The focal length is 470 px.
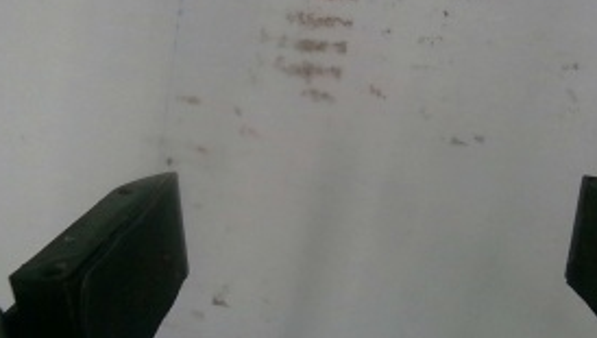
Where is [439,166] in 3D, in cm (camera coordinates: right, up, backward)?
(6.6, 0.1, -21.9)

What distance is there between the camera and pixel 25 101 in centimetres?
23.1

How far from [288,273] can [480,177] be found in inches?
4.13

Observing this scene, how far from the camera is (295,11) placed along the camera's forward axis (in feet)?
0.686

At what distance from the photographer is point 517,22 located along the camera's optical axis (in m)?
0.201

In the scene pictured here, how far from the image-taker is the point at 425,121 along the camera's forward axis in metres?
0.215

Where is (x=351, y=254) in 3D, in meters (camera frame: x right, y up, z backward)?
(0.027, -0.042, -0.233)

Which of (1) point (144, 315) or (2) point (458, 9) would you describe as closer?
(1) point (144, 315)

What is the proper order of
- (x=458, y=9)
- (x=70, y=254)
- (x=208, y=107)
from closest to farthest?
(x=70, y=254) < (x=458, y=9) < (x=208, y=107)

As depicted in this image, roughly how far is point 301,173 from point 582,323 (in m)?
0.162

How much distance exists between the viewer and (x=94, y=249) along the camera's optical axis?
0.069 meters

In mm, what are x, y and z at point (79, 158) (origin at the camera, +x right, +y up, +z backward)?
(-106, 5, -235)

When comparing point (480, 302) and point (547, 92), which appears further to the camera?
point (480, 302)

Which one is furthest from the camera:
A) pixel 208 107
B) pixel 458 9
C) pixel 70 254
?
pixel 208 107

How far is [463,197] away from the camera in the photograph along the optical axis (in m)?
0.221

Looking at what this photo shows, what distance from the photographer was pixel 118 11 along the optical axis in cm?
21.7

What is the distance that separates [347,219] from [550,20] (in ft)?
0.420

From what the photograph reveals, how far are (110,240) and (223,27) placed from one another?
16.0 cm

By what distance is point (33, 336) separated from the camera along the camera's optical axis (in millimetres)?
64

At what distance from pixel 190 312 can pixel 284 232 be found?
6.8cm

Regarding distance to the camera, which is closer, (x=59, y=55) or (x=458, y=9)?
(x=458, y=9)

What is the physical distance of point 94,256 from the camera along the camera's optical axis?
0.068 m

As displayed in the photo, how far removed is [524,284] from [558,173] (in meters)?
0.058
